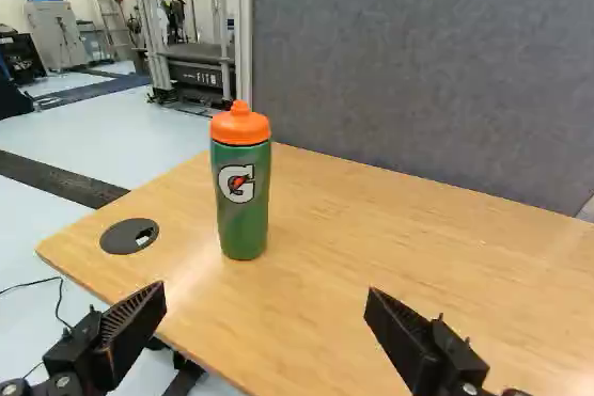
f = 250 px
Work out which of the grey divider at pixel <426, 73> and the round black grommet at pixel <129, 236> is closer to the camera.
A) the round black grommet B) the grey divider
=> A)
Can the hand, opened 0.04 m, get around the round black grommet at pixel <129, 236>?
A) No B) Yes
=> A)
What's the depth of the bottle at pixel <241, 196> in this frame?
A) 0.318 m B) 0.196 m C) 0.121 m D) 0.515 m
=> A)
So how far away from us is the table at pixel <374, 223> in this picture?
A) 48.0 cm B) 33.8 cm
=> A)
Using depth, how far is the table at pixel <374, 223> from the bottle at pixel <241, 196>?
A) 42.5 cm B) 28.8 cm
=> B)
